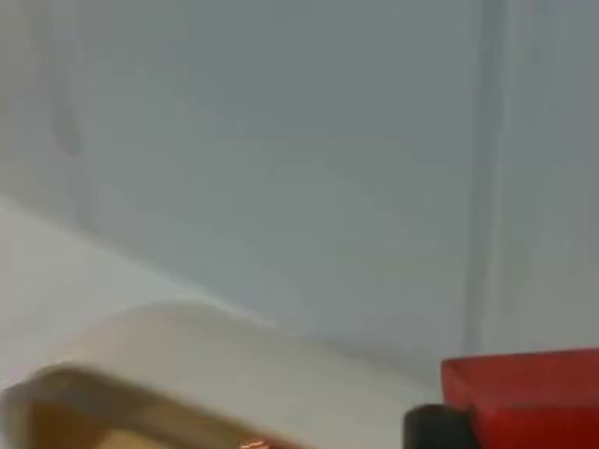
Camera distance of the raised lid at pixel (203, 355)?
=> 494 mm
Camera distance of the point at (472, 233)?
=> 644 mm
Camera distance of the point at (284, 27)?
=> 649 mm
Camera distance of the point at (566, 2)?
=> 517 mm
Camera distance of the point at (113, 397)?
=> 444 mm
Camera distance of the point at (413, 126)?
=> 628 mm
